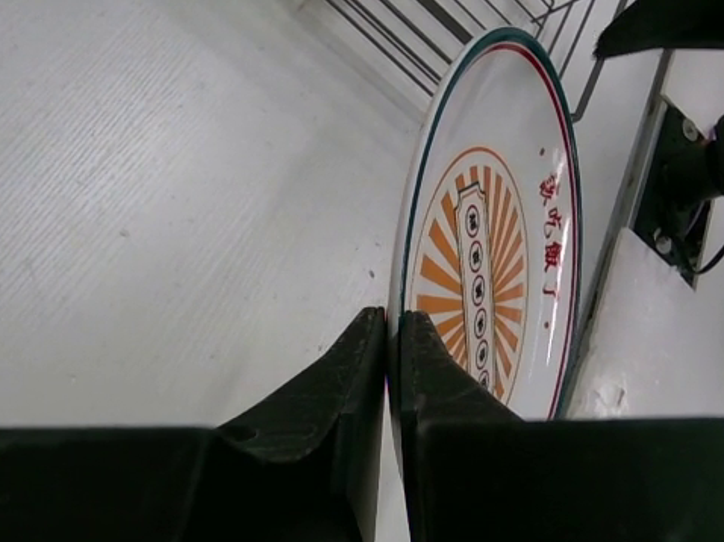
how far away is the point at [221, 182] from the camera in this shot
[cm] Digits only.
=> 40.9
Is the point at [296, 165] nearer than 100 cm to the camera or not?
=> Yes.
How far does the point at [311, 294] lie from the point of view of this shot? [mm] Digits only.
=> 427
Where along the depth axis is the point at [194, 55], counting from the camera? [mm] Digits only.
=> 416
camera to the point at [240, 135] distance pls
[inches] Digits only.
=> 16.6
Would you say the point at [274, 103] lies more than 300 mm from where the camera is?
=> Yes.
